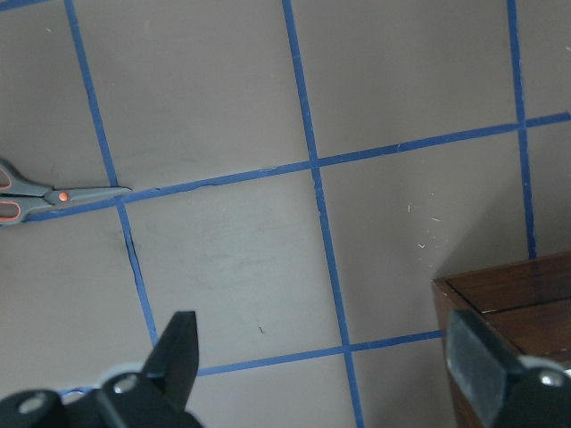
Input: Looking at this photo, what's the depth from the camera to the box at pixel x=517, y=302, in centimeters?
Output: Around 39.6cm.
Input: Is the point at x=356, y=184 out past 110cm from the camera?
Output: nope
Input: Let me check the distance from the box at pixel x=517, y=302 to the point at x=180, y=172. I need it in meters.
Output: My estimate is 0.383m.
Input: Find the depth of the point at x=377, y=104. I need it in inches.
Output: I'd estimate 18.6in.
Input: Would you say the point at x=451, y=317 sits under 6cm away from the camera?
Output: nope
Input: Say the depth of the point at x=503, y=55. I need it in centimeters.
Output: 45.9cm or so.
